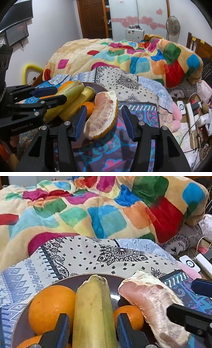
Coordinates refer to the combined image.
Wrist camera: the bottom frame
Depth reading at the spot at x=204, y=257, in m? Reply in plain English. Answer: It's roughly 0.590 metres from the lens.
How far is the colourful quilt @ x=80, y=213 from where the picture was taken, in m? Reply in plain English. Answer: It's 0.477 metres away.
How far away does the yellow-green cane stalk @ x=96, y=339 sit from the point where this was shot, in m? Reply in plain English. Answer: Its depth is about 0.107 metres.
